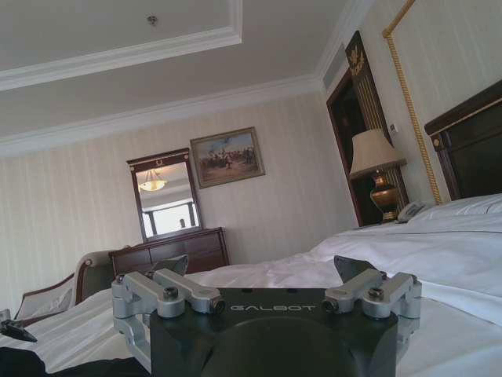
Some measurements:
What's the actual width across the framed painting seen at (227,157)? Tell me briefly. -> About 0.77 m across.
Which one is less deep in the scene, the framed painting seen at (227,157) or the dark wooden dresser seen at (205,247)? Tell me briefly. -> The dark wooden dresser is nearer.
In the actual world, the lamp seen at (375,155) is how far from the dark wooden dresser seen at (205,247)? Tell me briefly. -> About 1.77 m.
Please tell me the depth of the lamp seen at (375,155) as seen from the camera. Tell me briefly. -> Looks like 2.25 m.
